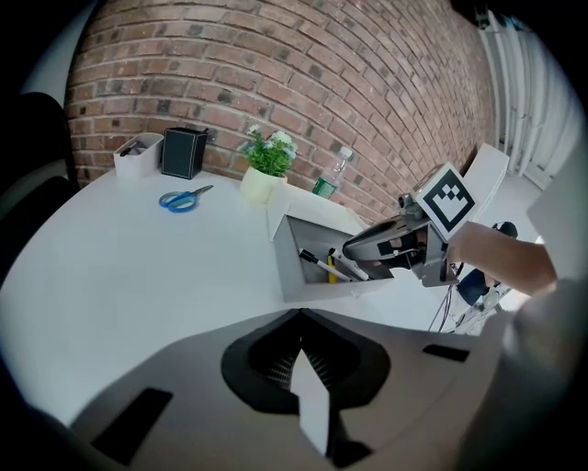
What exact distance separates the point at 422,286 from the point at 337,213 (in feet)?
1.774

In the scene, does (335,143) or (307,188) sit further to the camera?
(307,188)

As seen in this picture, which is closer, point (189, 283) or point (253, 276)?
point (189, 283)

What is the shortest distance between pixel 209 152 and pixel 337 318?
1.637ft

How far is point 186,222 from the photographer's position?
0.672ft

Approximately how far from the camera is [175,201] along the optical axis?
8.42 inches

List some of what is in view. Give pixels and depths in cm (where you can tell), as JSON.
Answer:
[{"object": "yellow pen", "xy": [332, 278], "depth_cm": 24.3}, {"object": "white table", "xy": [138, 268]}]

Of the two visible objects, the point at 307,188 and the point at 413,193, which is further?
the point at 307,188

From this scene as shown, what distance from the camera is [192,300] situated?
0.129m

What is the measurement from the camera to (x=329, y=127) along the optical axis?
38.3cm

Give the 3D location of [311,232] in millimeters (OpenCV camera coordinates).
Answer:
(34, -11, 291)

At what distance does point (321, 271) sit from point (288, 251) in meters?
0.093

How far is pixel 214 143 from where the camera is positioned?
0.330m

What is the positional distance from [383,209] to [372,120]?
49.1 cm

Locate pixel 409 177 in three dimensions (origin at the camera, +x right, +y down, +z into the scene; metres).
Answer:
(0.625, -0.335, 0.605)

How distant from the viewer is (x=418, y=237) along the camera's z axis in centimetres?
14.6

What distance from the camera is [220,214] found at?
0.850 ft

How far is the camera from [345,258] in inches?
10.98
